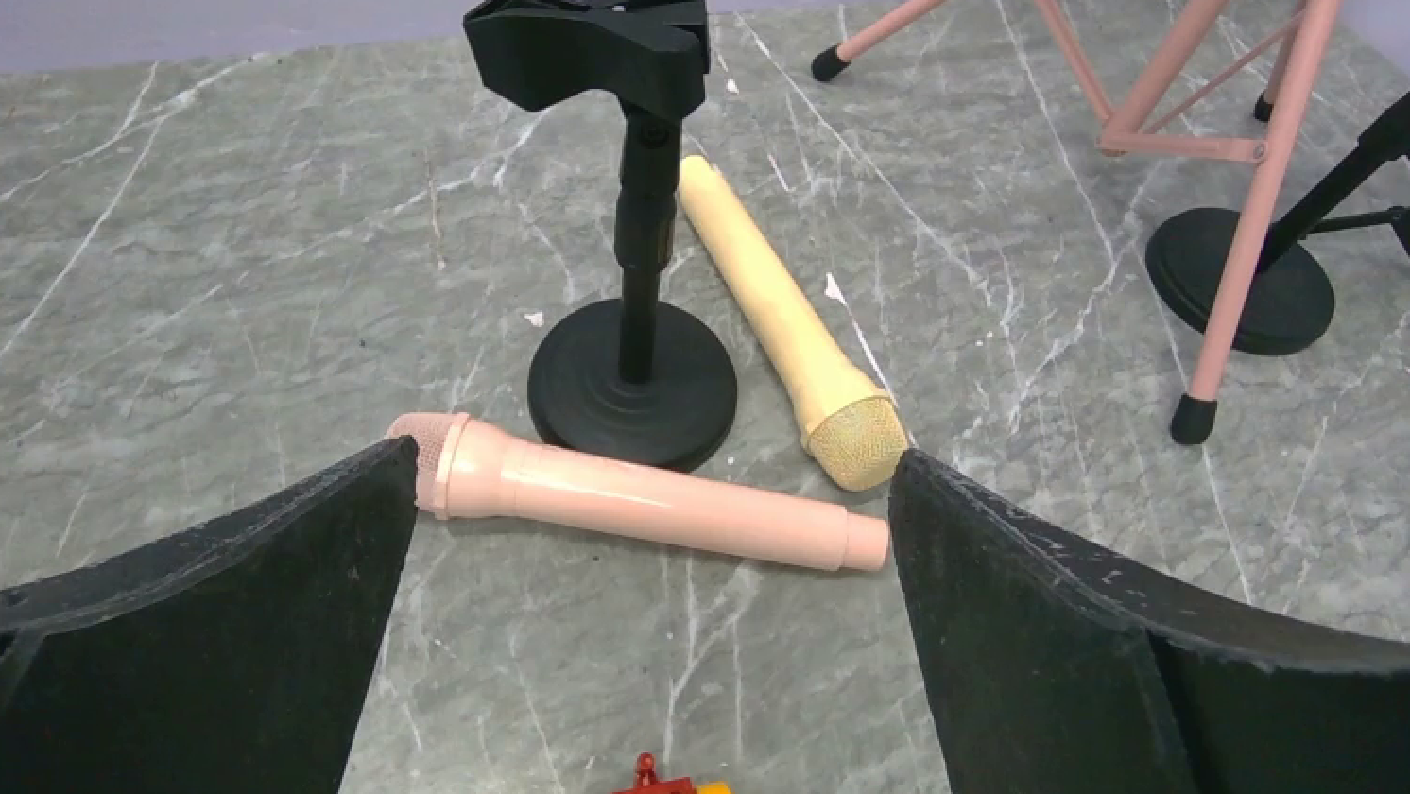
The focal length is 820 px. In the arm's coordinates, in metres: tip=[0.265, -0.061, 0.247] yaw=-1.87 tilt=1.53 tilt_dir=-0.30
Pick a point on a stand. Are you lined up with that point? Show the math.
Stand: pixel (634, 375)
Spot straight below the gripper: (611, 747)
Error right in the picture ≈ -0.001 m
Error up in the picture ≈ 0.169 m
Picture right, in the arm's axes = (cos(yaw), sin(yaw)) = (cos(-1.87), sin(-1.87)) = (-0.295, -0.956)
Picture up, in the arm's axes = (-sin(yaw), cos(yaw)) = (0.956, -0.295)
Move = error right × picture right + error up × picture up = -0.001 × (-0.295, -0.956) + 0.169 × (0.956, -0.295) = (0.162, -0.049) m
New position = tip + move = (0.265, -0.061) + (0.162, -0.049) = (0.427, -0.110) m
Length of the move = √(0.162² + (-0.049)²) = 0.169 m
Lined up (within 0.02 m)? 0.169 ≥ 0.02, so no
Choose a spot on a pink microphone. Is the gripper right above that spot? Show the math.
Pink microphone: pixel (488, 473)
Spot straight below the gripper: (611, 747)
Error right in the picture ≈ -0.062 m
Error up in the picture ≈ 0.100 m
Picture right, in the arm's axes = (cos(yaw), sin(yaw)) = (cos(-1.87), sin(-1.87)) = (-0.295, -0.956)
Picture up, in the arm's axes = (-sin(yaw), cos(yaw)) = (0.956, -0.295)
Move = error right × picture right + error up × picture up = -0.062 × (-0.295, -0.956) + 0.100 × (0.956, -0.295) = (0.114, 0.030) m
New position = tip + move = (0.265, -0.061) + (0.114, 0.030) = (0.379, -0.031) m
Length of the move = √(0.114² + 0.030²) = 0.118 m
Lined up (within 0.02 m)? 0.118 ≥ 0.02, so no
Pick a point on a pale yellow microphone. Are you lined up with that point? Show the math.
Pale yellow microphone: pixel (855, 441)
Spot straight below the gripper: (611, 747)
Error right in the picture ≈ 0.106 m
Error up in the picture ≈ 0.131 m
Picture right, in the arm's axes = (cos(yaw), sin(yaw)) = (cos(-1.87), sin(-1.87)) = (-0.295, -0.956)
Picture up, in the arm's axes = (-sin(yaw), cos(yaw)) = (0.956, -0.295)
Move = error right × picture right + error up × picture up = 0.106 × (-0.295, -0.956) + 0.131 × (0.956, -0.295) = (0.094, -0.140) m
New position = tip + move = (0.265, -0.061) + (0.094, -0.140) = (0.359, -0.201) m
Length of the move = √(0.094² + (-0.140)²) = 0.169 m
Lined up (within 0.02 m)? 0.169 ≥ 0.02, so no
